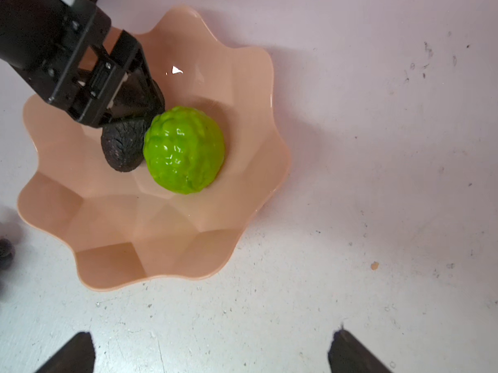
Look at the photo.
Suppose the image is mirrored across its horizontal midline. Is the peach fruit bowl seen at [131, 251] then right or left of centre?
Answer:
Left
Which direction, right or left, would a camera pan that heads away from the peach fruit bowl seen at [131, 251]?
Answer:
Right
